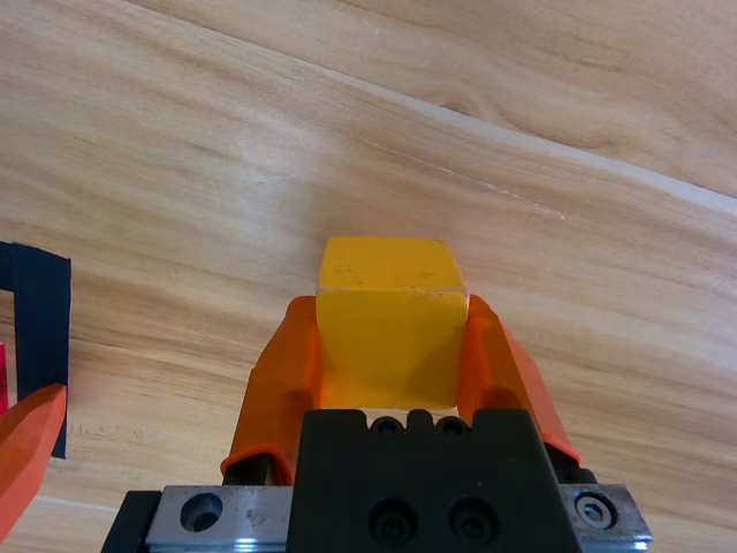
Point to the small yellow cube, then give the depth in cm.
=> (392, 311), 12.1 cm
